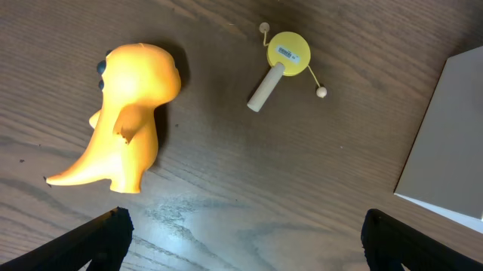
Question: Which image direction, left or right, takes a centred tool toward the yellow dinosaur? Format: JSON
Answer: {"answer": "left"}

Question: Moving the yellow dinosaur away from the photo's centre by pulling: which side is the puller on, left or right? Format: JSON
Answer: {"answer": "left"}

